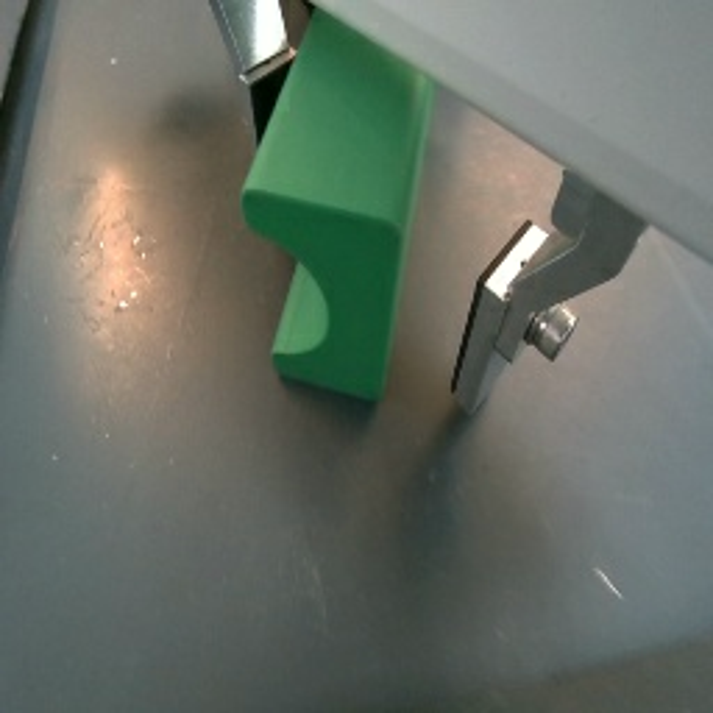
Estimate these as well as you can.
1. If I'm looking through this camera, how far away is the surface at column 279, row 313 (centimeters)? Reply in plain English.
Roughly 15.1 cm.
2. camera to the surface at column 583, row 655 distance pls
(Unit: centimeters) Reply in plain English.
It's about 10.9 cm away.
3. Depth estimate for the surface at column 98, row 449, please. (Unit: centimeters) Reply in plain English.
The camera is 13.1 cm from the surface at column 98, row 449.
